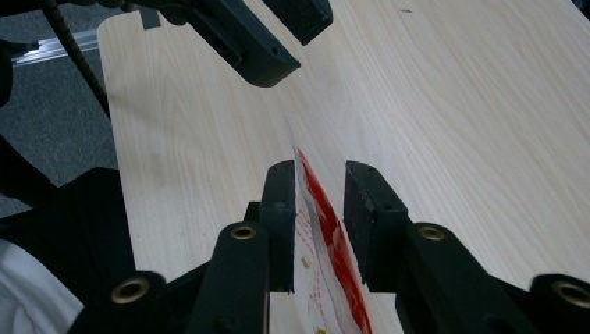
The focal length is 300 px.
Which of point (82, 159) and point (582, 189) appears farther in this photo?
point (82, 159)

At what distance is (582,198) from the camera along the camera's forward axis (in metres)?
0.305

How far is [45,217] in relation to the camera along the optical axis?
0.357 metres

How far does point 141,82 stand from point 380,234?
1.138ft

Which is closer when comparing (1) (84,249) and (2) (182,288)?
(2) (182,288)

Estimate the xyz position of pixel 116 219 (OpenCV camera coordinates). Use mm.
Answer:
(-212, 62, 357)

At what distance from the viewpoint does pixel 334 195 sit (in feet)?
0.986

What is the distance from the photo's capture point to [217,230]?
0.285 metres

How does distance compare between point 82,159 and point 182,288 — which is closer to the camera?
point 182,288

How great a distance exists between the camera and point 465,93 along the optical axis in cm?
34.4

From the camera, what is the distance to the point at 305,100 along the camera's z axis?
1.105 feet

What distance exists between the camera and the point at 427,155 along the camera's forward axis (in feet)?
1.039

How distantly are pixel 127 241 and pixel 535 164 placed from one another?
456mm

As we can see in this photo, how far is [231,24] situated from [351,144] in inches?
9.01

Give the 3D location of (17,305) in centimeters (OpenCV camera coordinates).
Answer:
(-24.8, 12.4, 27.0)

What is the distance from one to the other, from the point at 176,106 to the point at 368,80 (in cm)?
21.8

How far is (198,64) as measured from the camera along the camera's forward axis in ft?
1.147

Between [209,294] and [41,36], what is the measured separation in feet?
4.747

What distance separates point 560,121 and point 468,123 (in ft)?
0.343

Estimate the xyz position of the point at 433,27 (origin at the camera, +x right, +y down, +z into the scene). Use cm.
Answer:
(17.4, -17.5, 37.7)

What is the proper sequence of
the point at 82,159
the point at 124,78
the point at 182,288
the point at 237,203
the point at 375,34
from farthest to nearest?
the point at 82,159 → the point at 375,34 → the point at 124,78 → the point at 237,203 → the point at 182,288

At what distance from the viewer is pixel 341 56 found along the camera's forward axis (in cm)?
35.9

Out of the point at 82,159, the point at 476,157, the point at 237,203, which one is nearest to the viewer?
the point at 237,203
